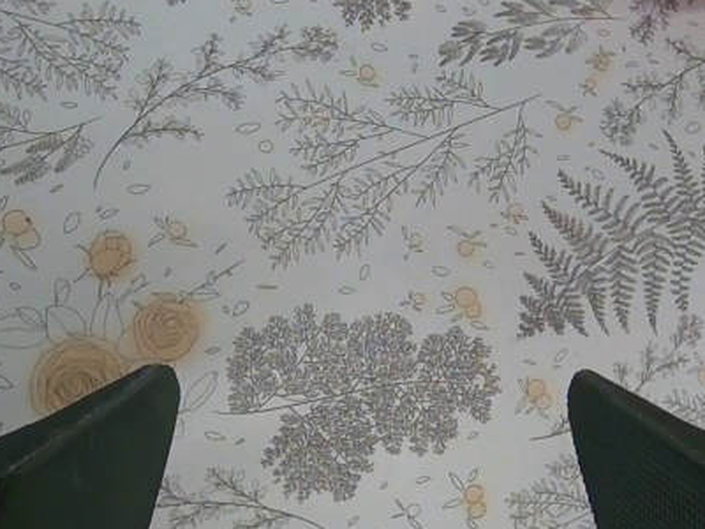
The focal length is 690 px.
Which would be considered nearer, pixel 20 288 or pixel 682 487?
pixel 682 487

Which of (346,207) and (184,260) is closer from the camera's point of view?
(184,260)

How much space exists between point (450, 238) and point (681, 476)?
250 millimetres

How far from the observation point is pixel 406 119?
338 millimetres

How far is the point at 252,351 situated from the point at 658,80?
0.265 m

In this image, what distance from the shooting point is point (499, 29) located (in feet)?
1.170

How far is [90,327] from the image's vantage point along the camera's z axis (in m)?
0.292

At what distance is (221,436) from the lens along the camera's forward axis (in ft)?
0.987

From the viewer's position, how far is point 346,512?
1.023ft

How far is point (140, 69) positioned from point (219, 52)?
0.036 m

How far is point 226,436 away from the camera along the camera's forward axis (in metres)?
0.302

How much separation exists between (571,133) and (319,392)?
0.188 m

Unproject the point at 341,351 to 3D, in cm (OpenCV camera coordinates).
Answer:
(-0.5, 4.0, 31.9)

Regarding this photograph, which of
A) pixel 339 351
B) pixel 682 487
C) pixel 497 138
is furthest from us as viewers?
pixel 497 138

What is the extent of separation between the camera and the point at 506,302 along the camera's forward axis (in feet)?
1.125

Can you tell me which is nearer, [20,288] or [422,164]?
[20,288]

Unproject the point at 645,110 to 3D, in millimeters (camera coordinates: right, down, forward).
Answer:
(160, -84, 376)

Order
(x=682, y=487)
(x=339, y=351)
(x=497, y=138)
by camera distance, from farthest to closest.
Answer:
(x=497, y=138) → (x=339, y=351) → (x=682, y=487)

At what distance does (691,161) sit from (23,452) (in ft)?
1.243

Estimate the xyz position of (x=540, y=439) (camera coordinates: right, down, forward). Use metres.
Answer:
(0.095, 0.088, 0.341)

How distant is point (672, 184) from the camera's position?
376 millimetres

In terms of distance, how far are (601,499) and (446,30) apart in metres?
0.275

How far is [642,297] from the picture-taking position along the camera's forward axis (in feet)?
1.194
